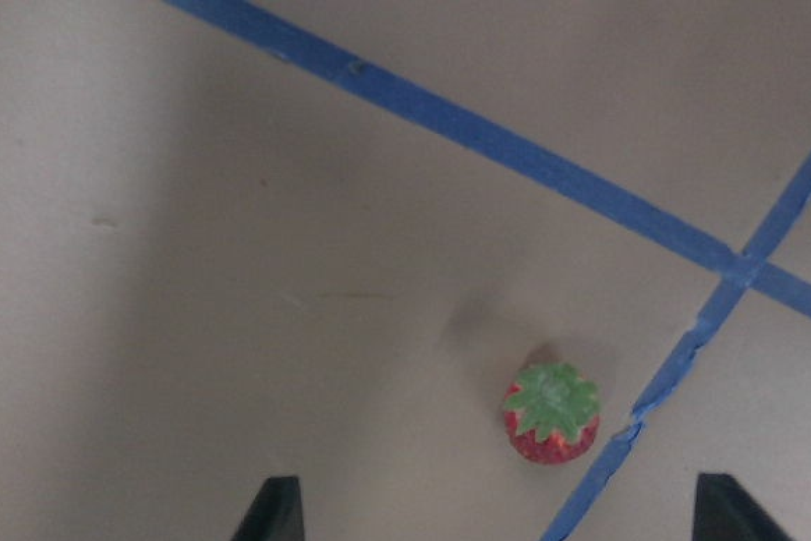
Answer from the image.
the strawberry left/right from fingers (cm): right 1.9
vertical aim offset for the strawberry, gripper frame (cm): up 0.8
